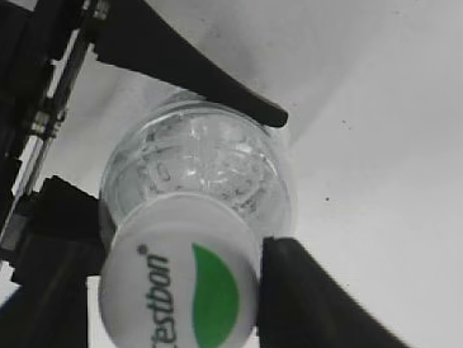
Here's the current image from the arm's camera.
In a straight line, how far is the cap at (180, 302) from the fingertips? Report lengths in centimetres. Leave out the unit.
0.8

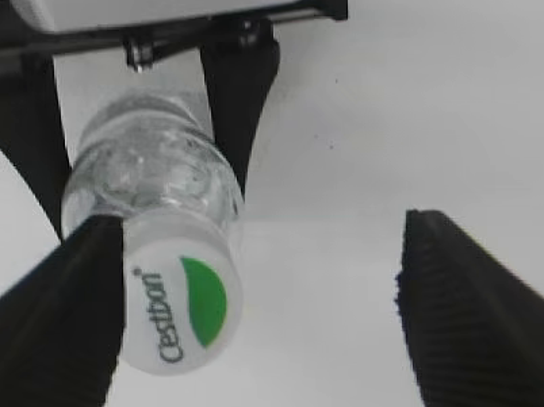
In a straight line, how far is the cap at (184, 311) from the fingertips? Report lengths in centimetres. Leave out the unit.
3.2

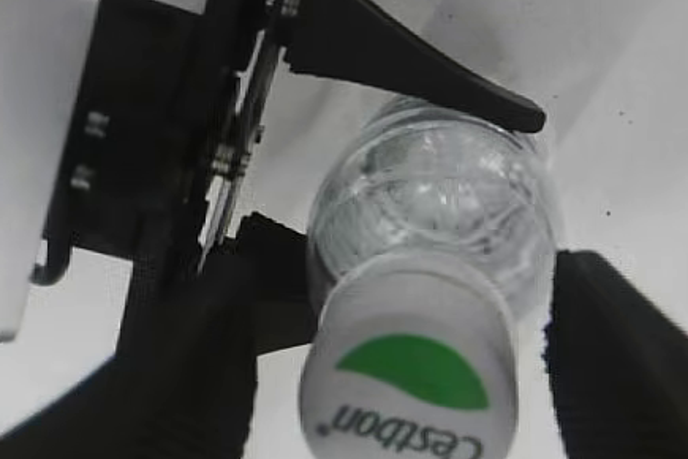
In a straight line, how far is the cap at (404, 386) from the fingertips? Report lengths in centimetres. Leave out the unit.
1.8

